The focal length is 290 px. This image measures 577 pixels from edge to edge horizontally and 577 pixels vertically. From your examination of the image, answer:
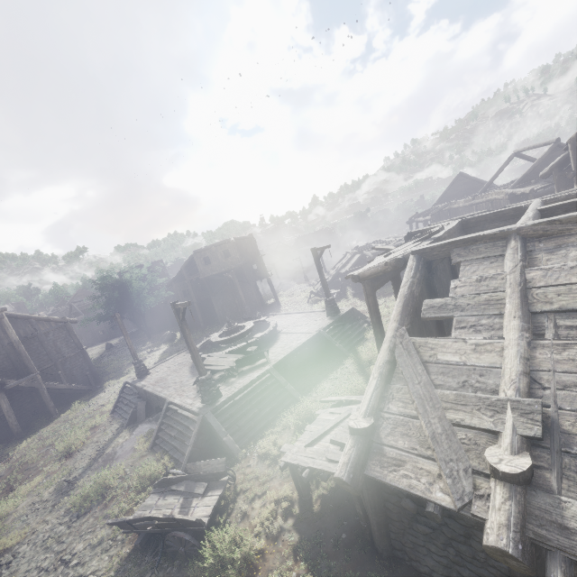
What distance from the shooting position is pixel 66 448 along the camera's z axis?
53.8 ft

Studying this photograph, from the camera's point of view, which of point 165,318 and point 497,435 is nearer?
point 497,435

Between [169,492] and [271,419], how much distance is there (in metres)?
4.53

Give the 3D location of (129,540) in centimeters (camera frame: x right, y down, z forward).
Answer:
(-499, 790, 905)

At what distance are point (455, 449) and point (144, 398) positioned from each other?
18.4 meters

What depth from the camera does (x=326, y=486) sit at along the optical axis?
8625 millimetres

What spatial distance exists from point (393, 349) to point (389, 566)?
15.0 ft

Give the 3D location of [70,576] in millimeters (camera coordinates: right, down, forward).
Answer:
(-6368, 8424, 8438)

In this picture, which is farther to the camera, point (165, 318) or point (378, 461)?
point (165, 318)

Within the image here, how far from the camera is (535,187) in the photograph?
23625 millimetres

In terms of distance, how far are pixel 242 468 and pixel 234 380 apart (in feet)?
14.8

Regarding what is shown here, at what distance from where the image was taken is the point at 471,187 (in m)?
38.7

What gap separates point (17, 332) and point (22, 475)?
13199mm

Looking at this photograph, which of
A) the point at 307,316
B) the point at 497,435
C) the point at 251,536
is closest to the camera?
the point at 497,435

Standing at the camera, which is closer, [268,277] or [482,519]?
[482,519]

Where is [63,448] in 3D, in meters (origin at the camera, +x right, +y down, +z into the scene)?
(-12.76, 9.07, 16.36)

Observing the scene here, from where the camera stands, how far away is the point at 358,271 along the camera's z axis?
421 inches

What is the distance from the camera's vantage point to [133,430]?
53.2 feet

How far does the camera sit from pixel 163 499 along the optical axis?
9406 millimetres

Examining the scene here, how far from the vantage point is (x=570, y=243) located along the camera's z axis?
605 centimetres

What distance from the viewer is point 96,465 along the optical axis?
1394cm

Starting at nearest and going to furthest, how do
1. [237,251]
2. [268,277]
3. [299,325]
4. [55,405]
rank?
[299,325] → [55,405] → [237,251] → [268,277]

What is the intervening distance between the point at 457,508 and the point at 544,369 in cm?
268
